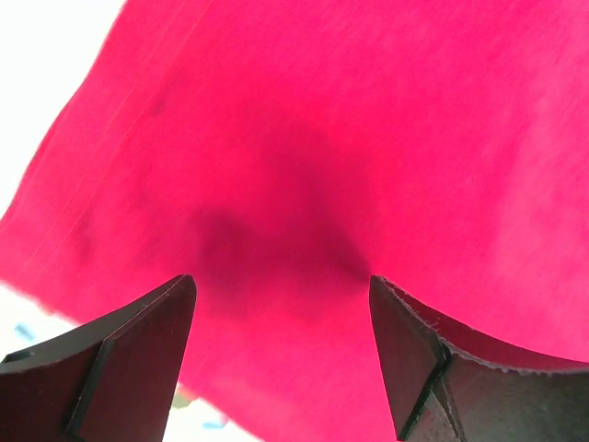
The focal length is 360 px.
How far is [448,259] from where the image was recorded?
15.5 cm

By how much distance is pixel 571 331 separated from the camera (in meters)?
0.174

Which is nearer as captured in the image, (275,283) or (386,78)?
(386,78)

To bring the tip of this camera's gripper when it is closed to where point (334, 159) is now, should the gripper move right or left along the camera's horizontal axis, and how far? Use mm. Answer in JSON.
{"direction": "right", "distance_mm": 21}

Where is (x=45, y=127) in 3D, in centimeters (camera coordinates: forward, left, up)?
(13.5, 9.7, 3.7)

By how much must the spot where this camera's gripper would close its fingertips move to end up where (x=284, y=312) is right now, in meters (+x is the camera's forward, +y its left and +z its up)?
(0.018, -0.001, -0.017)

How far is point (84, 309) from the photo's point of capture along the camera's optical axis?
0.168 m

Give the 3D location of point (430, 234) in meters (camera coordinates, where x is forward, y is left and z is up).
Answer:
(0.150, -0.054, -0.004)

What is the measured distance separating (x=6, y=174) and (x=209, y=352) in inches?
4.55

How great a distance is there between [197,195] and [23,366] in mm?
92

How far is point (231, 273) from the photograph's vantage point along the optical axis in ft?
0.525

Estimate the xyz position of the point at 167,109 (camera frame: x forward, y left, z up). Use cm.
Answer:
(13.3, 4.9, 4.3)

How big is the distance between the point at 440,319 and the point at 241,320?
0.326ft

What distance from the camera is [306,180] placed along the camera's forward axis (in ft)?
0.472

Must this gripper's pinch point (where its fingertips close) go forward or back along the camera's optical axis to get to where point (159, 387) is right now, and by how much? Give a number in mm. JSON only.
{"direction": "back", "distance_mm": 39}

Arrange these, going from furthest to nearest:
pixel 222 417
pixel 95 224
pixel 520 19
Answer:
1. pixel 222 417
2. pixel 95 224
3. pixel 520 19

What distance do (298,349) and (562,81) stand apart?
15.5 centimetres

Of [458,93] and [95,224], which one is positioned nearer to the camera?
[458,93]

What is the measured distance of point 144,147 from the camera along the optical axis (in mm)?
138

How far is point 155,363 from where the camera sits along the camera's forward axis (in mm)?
107

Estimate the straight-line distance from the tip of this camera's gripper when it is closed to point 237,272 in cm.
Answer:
2.3

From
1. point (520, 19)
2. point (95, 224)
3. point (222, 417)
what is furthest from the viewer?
point (222, 417)

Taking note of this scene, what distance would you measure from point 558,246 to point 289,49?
140 millimetres

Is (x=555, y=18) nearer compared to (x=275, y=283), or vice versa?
(x=555, y=18)

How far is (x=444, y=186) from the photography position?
14.2 cm

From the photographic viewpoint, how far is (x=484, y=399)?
59mm

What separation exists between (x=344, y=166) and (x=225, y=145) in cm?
4.7
